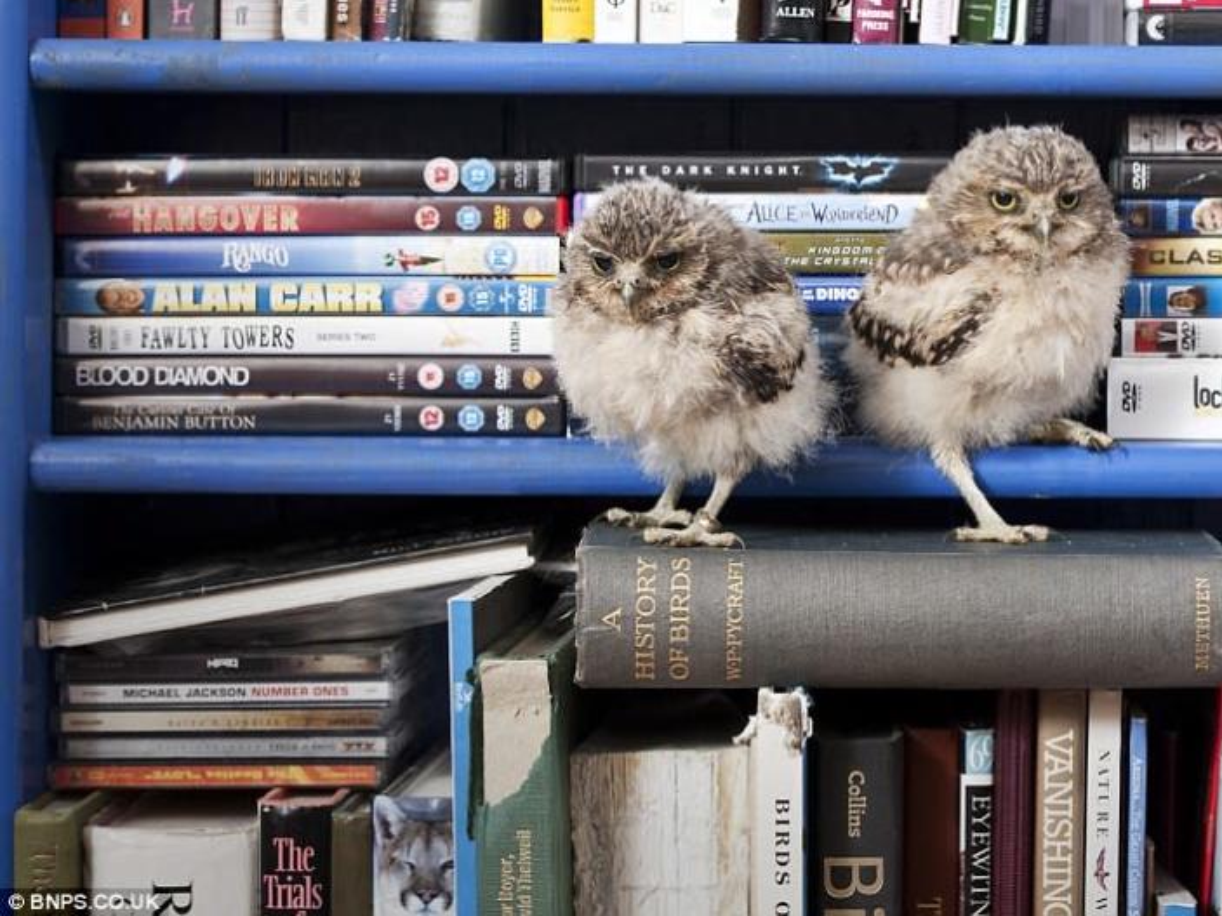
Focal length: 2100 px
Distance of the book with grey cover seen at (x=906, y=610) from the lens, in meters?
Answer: 0.724 meters
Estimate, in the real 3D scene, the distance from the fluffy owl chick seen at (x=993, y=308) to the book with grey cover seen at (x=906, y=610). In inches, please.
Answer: 4.3 inches
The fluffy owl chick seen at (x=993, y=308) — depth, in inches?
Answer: 29.2 inches
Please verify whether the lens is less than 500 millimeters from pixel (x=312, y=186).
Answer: No
